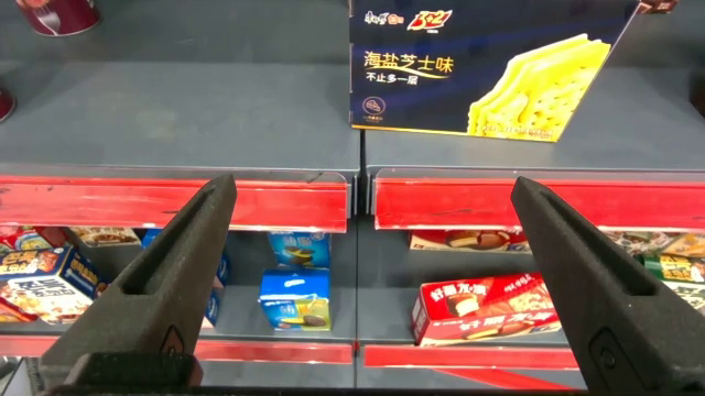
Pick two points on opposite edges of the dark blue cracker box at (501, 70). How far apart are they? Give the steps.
True size ≈ 15.7 cm
Edge pixels: (350, 70), (599, 70)
Size in the image = 599 − 350 = 249 px
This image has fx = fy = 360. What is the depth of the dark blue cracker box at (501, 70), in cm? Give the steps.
Depth = focal length × true size / size in the image = 360 × 15.7 / 249 = 22.7 cm
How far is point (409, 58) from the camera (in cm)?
23.3
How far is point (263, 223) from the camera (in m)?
0.27
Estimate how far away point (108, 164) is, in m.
0.27
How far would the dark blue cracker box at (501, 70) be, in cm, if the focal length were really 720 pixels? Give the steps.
Depth = focal length × true size / size in the image = 720 × 15.7 / 249 = 45.4 cm
